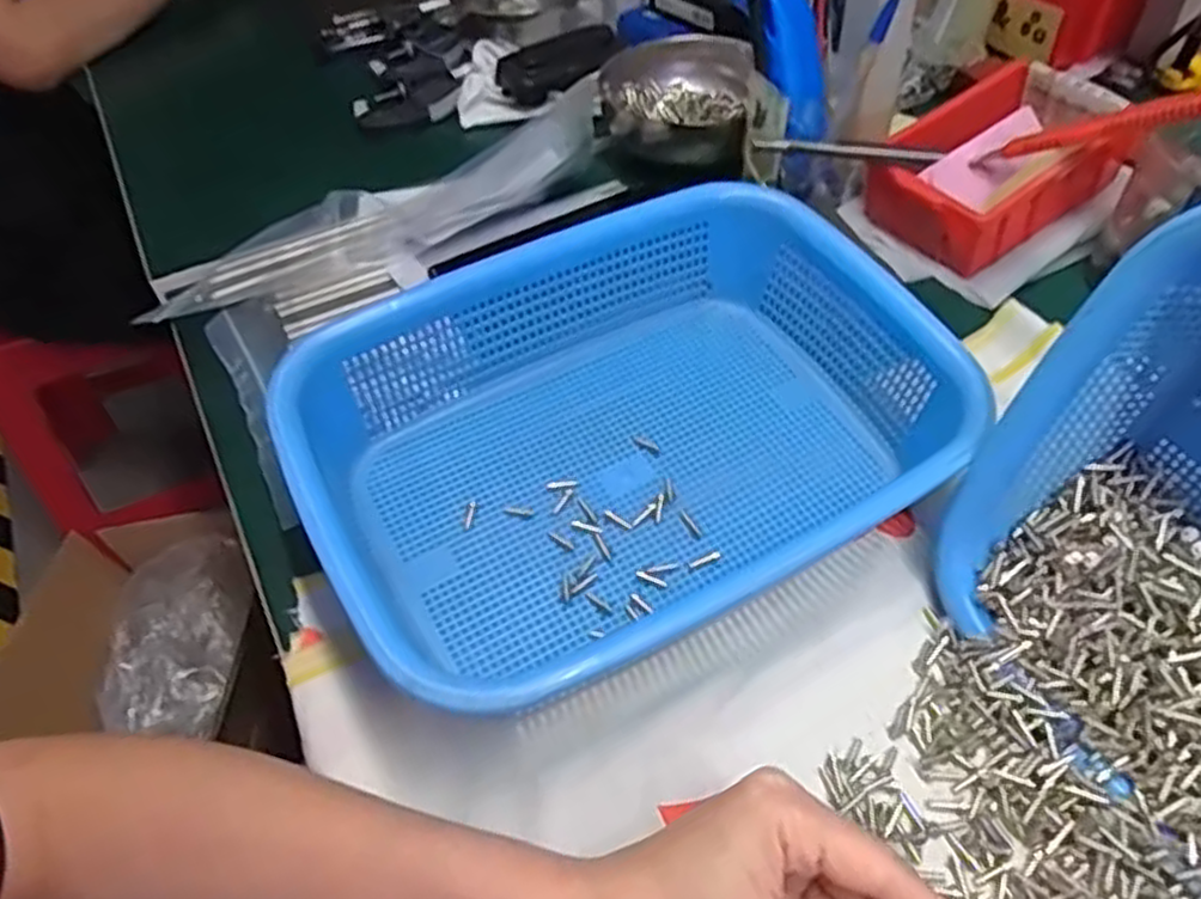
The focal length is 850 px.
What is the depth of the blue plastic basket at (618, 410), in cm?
39.5
